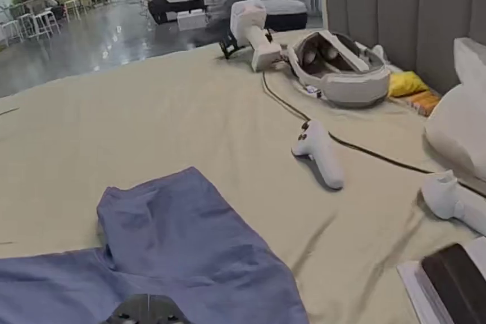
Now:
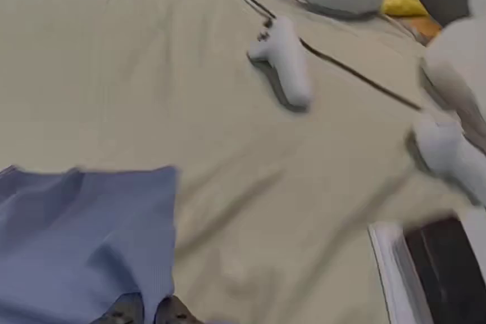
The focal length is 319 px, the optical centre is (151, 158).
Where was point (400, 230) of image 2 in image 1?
[419, 264]
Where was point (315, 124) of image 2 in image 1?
[348, 196]
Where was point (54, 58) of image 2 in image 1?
[138, 163]
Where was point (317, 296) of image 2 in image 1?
[366, 313]
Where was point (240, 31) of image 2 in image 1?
[283, 132]
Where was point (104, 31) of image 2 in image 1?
[174, 140]
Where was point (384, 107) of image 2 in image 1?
[398, 176]
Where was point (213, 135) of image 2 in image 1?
[277, 216]
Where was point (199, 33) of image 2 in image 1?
[251, 138]
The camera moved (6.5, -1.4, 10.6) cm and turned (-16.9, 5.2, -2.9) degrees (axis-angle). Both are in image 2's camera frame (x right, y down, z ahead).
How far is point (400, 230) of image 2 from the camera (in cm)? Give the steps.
Same point in image 1: (419, 264)
Lens distortion: too large to triangulate
Depth by eye ~ 20.4 cm
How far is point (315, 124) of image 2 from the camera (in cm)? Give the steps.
Same point in image 1: (348, 196)
Lens distortion: too large to triangulate
Depth by eye ~ 28.5 cm
